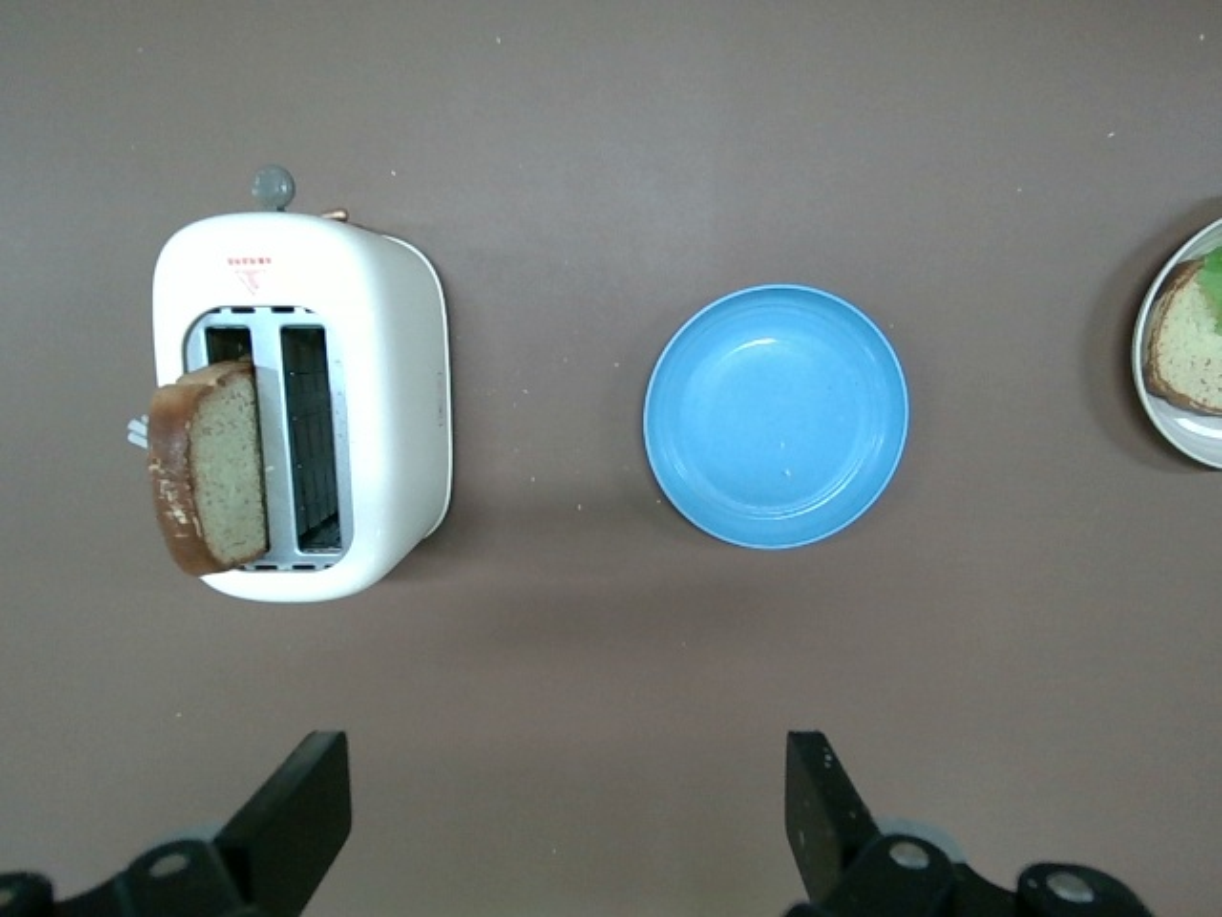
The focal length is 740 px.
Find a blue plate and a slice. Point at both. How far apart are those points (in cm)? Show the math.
Blue plate: pixel (778, 392), depth ≈ 56.5 cm
Slice: pixel (205, 457), depth ≈ 36.3 cm
Gap in the image plane ≈ 33.0 cm
Depth gap = 56.5 - 36.3 = 20.2 cm
Straight-line distance = sqrt(gap in the image plane^2 + depth gap^2) = sqrt(33.0^2 + 20.2^2) = 38.7 cm
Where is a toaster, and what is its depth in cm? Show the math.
Position in the image: (329, 304)
Edge pixels: (294, 214), (313, 601)
Size in pixels = sqrt((313 - 294)^2 + (601 - 214)^2) = 387 px
True size ≈ 21.7 cm
Depth = focal length * true size / size in pixels = 740 * 21.7 / 387 = 41.5 cm
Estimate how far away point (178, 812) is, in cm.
63.1
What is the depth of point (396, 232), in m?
0.55
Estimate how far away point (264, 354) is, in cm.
40.9
